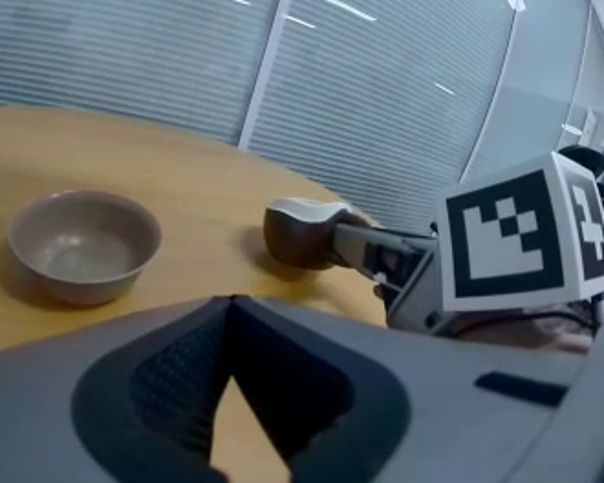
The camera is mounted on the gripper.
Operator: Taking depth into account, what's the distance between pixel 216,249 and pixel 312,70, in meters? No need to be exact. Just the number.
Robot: 0.67
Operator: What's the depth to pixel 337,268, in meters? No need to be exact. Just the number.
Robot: 0.36
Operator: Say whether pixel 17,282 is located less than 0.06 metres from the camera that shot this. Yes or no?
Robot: No
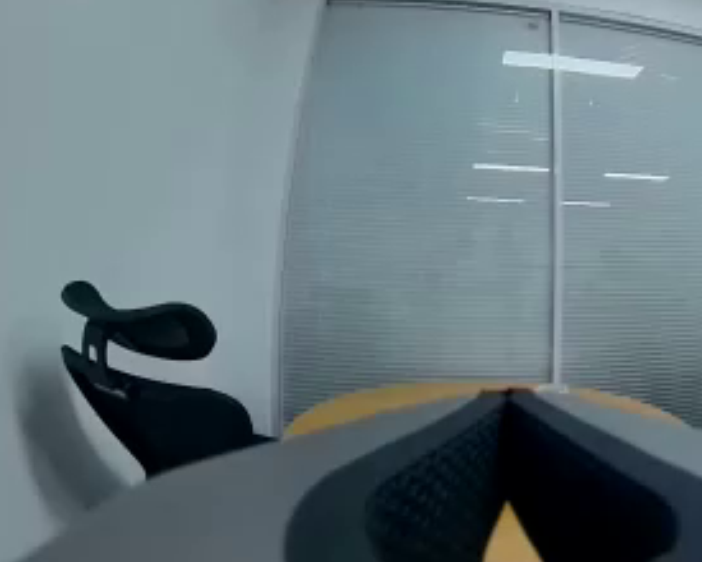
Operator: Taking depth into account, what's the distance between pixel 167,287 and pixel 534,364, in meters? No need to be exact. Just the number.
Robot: 1.25
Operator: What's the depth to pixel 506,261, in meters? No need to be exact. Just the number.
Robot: 1.32
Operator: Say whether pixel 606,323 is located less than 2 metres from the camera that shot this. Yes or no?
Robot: Yes
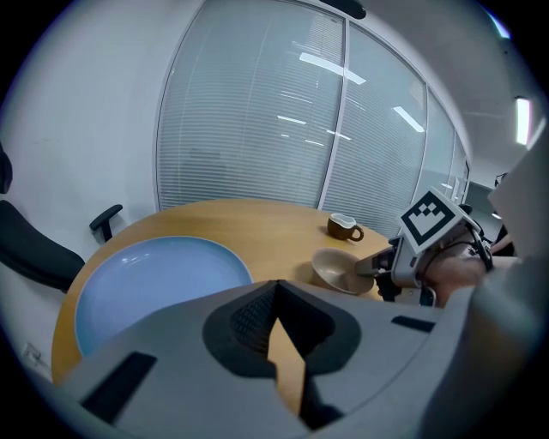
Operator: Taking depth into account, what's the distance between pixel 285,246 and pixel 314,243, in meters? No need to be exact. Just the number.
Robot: 0.10
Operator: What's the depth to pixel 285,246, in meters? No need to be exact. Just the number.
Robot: 0.32
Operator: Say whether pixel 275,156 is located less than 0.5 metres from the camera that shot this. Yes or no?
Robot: No
